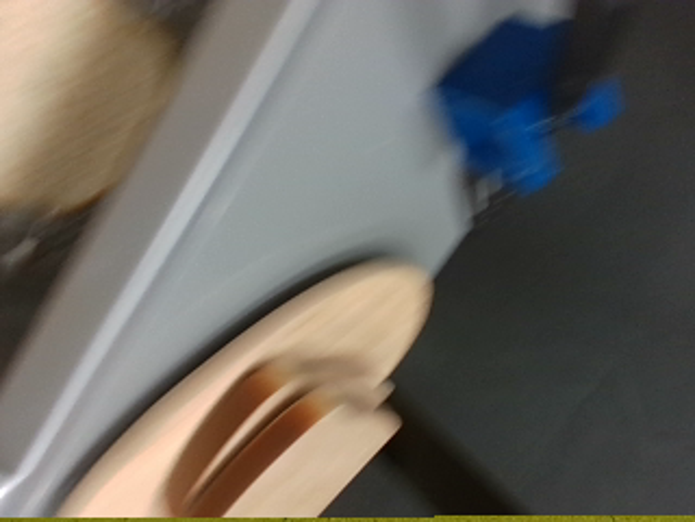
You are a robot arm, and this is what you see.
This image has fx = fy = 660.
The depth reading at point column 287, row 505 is twenty-eight centimetres.
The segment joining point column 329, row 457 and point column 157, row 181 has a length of fourteen centimetres.
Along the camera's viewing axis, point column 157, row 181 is twenty-one centimetres out.
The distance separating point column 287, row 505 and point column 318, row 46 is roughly nineteen centimetres.
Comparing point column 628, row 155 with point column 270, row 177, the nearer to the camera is point column 270, row 177.
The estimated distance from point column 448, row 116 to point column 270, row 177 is eight centimetres.
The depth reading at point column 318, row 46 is twenty-one centimetres.
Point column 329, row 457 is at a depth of twenty-eight centimetres.
